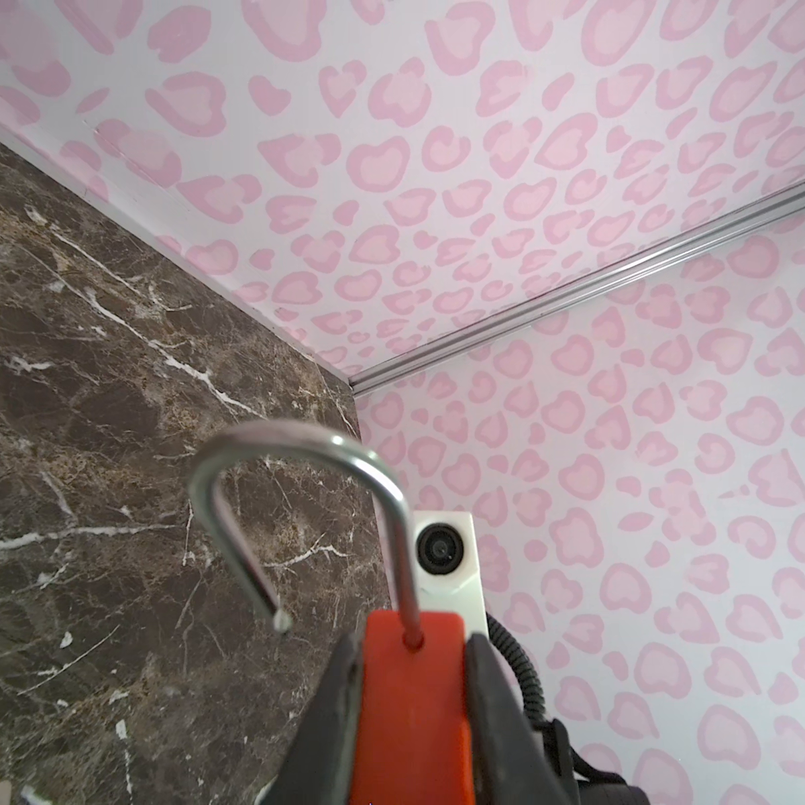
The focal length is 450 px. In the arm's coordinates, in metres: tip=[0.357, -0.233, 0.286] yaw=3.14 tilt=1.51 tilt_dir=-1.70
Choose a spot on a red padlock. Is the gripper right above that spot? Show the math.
Red padlock: at (414, 703)
Going straight down, the gripper lands at: (405, 663)
Offset right in the image ≈ -0.009 m
Offset up in the image ≈ -0.012 m
Image right, in the arm's axes = (cos(yaw), sin(yaw)) = (cos(3.14), sin(3.14)) = (-1.000, 0.002)
Image up, in the arm's axes = (-sin(yaw), cos(yaw)) = (-0.002, -1.000)
Move = offset right × image right + offset up × image up = -0.009 × (-1.000, 0.002) + (-0.012) × (-0.002, -1.000) = (0.009, 0.012) m
New position = tip + move = (0.357, -0.233) + (0.009, 0.012) = (0.366, -0.221) m
Length of the move = √(0.009² + 0.012²) = 0.015 m
Lined up (within 0.02 m)? 0.015 < 0.02, so yes
